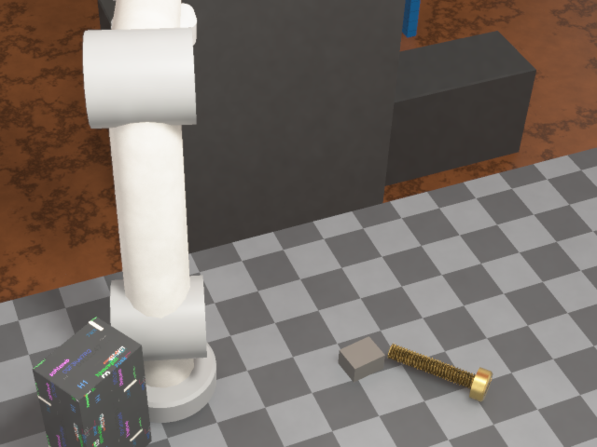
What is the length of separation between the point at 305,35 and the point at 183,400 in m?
0.958

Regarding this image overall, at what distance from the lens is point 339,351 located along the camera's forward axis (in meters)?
1.290

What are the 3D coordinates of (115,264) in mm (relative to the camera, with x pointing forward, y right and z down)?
(2512, -426, 97)

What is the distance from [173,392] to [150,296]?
0.142m

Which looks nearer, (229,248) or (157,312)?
(157,312)

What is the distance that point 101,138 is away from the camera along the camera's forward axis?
112.46 inches

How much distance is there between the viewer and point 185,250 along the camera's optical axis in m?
1.136

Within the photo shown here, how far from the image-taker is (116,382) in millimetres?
1092

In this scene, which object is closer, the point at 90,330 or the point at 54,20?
the point at 90,330

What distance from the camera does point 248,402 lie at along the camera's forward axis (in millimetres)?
1258

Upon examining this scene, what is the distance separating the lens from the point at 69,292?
1.378m

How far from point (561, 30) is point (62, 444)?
2.554 m

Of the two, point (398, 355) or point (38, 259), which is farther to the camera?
point (38, 259)

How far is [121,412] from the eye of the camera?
112.8 centimetres

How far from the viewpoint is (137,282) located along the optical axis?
113.3 cm

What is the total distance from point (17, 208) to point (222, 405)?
153.6cm

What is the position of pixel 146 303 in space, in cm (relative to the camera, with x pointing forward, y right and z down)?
(114.3, -16.0, 8.4)
